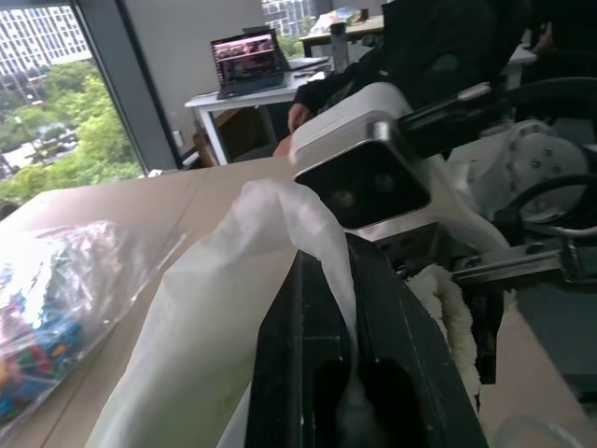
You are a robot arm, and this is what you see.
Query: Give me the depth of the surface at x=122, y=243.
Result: Roughly 19.6 in
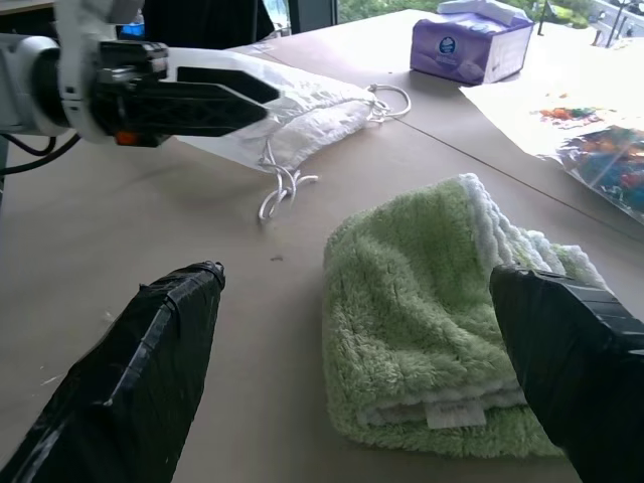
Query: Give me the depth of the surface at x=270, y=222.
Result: Roughly 11.6 in
